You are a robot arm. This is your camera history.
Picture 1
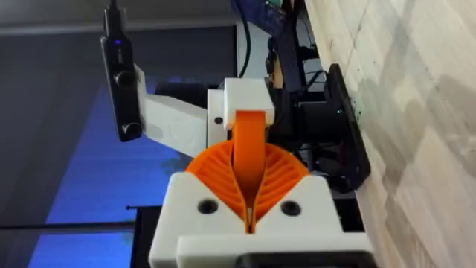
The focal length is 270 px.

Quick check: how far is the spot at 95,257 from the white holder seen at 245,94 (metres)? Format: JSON {"result_m": 1.79}
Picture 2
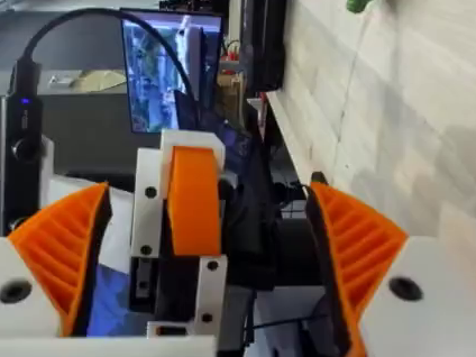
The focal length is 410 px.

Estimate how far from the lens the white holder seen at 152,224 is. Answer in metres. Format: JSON {"result_m": 0.27}
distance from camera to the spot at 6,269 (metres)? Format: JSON {"result_m": 0.11}
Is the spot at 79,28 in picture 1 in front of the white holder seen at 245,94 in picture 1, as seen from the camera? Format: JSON {"result": false}
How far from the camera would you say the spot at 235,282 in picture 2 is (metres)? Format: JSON {"result_m": 0.39}
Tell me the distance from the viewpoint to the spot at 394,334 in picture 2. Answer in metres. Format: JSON {"result_m": 0.11}
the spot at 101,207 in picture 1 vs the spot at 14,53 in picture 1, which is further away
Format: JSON {"result": "spot at 14,53 in picture 1"}
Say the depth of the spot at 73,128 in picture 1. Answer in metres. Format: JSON {"result_m": 1.96}
